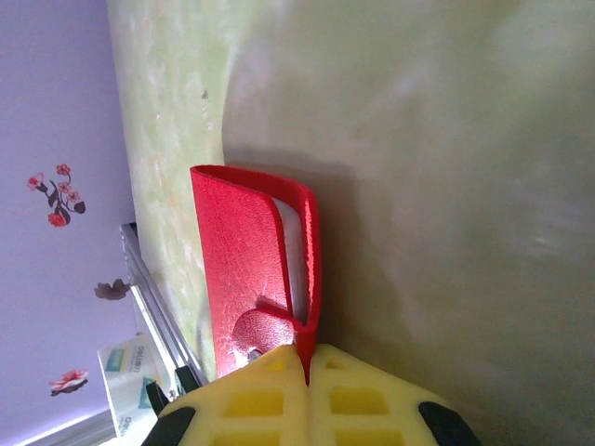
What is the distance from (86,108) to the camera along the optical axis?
0.35 metres

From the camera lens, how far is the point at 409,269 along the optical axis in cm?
7.3

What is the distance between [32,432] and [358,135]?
626 millimetres

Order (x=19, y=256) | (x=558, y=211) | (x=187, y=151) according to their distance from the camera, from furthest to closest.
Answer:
1. (x=19, y=256)
2. (x=187, y=151)
3. (x=558, y=211)

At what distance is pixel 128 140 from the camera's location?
0.955ft

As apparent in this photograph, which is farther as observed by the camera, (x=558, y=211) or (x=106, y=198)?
(x=106, y=198)

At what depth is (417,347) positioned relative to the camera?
0.07 meters

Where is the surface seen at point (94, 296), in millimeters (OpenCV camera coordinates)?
(-256, 91, 446)

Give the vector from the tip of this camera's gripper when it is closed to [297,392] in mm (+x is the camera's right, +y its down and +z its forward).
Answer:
(-2, -4, -25)

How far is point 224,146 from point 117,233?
349 millimetres

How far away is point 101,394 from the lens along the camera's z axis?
518mm

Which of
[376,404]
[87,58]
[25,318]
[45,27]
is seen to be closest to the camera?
[376,404]

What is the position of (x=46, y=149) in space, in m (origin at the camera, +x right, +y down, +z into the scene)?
(-0.248, -0.073, 0.351)

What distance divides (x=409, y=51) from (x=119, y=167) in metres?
0.40

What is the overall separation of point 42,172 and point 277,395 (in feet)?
1.29

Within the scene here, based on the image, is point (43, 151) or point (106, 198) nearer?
point (43, 151)

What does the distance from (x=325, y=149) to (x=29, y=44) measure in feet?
1.17

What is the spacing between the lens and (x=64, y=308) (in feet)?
1.42

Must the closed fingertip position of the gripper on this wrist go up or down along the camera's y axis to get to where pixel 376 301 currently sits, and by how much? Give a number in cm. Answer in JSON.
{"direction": "up", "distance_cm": 1.9}

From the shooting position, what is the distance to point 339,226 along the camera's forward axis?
0.292 ft

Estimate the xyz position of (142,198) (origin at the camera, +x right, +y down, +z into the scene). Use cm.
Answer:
(-12.6, -2.0, 28.8)

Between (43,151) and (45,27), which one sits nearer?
(45,27)

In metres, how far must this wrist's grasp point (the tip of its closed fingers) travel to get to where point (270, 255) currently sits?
0.03

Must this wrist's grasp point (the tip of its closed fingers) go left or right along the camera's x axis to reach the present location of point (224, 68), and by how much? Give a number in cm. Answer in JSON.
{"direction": "left", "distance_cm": 2.8}

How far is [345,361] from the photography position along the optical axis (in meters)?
0.08

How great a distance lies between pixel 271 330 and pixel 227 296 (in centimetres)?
3.7

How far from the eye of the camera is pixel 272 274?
0.10 metres
